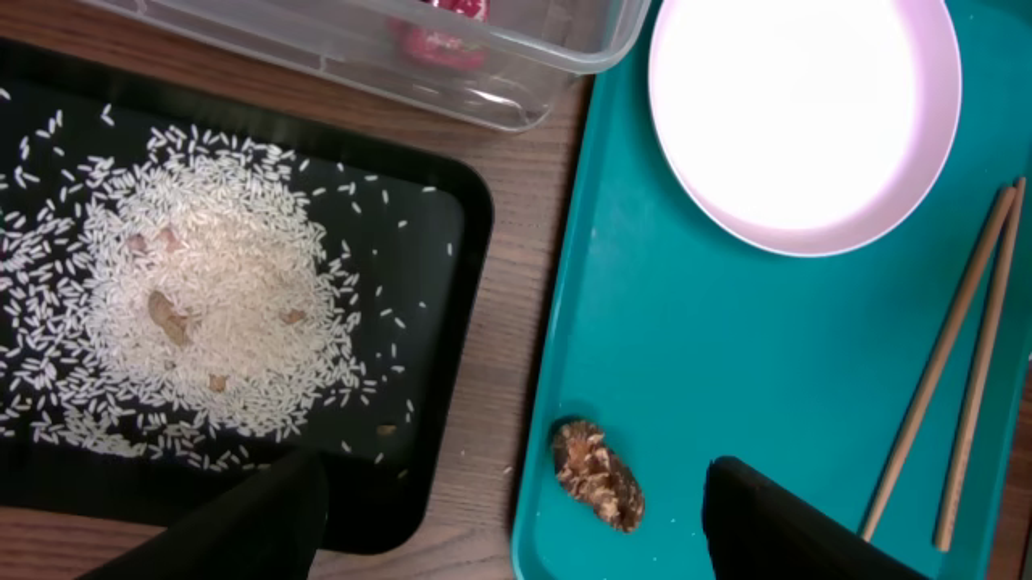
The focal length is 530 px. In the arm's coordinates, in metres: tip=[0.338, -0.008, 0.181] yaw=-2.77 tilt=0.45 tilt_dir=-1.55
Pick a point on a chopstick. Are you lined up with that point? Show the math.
Chopstick: pixel (1002, 271)
Where the gripper would land: (458, 346)
Gap right in the picture ≈ 0.340 m
Gap up in the picture ≈ 0.043 m
Picture right, in the arm's axes = (cos(yaw), sin(yaw)) = (cos(-2.77), sin(-2.77)) = (-0.932, -0.363)
Picture up, in the arm's axes = (-sin(yaw), cos(yaw)) = (0.363, -0.932)
Move = gap right × picture right + gap up × picture up = 0.340 × (-0.932, -0.363) + 0.043 × (0.363, -0.932) = (-0.301, -0.163) m
Goal = tip + move = (0.338, -0.008) + (-0.301, -0.163) = (0.037, -0.171) m
Length of the move = √((-0.301)² + (-0.163)²) = 0.342 m
Lined up (within 0.02 m)? 0.342 ≥ 0.02, so no
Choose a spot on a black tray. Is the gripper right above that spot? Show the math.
Black tray: pixel (70, 480)
Where the gripper would land: (458, 346)
Gap right in the picture ≈ -0.183 m
Gap up in the picture ≈ -0.064 m
Picture right, in the arm's axes = (cos(yaw), sin(yaw)) = (cos(-2.77), sin(-2.77)) = (-0.932, -0.363)
Picture up, in the arm's axes = (-sin(yaw), cos(yaw)) = (0.363, -0.932)
Move = gap right × picture right + gap up × picture up = -0.183 × (-0.932, -0.363) + (-0.064) × (0.363, -0.932) = (0.147, 0.126) m
Goal = tip + move = (0.338, -0.008) + (0.147, 0.126) = (0.485, 0.118) m
Length of the move = √(0.147² + 0.126²) = 0.194 m
Lined up (within 0.02 m)? 0.194 ≥ 0.02, so no
